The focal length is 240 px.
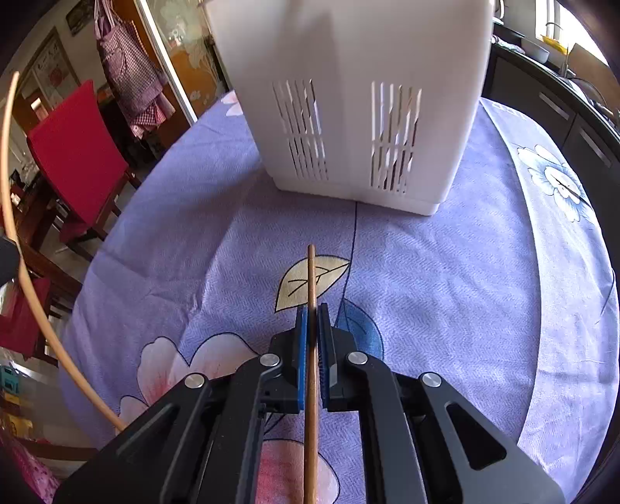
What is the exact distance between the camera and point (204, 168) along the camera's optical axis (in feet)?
0.766

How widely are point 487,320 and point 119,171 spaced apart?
56.72 inches

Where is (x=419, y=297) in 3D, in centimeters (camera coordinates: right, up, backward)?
(6.7, -2.5, -13.1)

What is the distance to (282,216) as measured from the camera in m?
0.178

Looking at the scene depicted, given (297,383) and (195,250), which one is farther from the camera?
(195,250)

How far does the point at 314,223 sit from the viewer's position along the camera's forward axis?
17.0 cm

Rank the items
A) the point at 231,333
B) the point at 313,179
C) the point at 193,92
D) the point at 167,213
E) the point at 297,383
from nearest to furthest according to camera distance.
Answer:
the point at 297,383 → the point at 231,333 → the point at 313,179 → the point at 167,213 → the point at 193,92

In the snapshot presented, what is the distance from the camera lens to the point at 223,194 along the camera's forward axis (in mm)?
204

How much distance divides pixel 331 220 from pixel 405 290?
2.83 inches

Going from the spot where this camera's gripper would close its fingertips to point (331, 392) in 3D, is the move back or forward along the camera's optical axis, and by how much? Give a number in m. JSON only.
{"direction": "back", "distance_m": 0.061}

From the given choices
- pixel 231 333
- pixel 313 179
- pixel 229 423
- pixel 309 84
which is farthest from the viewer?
pixel 313 179

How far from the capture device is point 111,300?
0.168 m

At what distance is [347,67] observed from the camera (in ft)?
0.273

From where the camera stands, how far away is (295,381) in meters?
0.073

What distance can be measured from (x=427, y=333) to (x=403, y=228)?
0.073 metres

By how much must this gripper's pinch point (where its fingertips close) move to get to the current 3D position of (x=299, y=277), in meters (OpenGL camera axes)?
(-0.006, 0.023, -0.022)

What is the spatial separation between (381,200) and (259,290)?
104 millimetres

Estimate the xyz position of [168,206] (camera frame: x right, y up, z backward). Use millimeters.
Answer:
(-145, 52, -214)

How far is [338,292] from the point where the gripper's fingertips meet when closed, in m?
0.026

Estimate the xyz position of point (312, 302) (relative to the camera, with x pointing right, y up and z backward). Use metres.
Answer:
(0.002, -0.025, -0.125)

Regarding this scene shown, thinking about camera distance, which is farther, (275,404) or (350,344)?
(350,344)

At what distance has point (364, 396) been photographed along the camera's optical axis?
2.54 inches

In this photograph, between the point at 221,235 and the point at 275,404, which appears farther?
the point at 221,235

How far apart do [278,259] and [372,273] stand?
0.063 metres

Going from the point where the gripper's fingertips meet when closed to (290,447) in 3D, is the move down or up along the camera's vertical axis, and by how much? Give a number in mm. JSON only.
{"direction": "down", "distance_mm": 69}

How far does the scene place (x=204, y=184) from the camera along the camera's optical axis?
0.217m

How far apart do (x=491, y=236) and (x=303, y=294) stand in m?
0.146
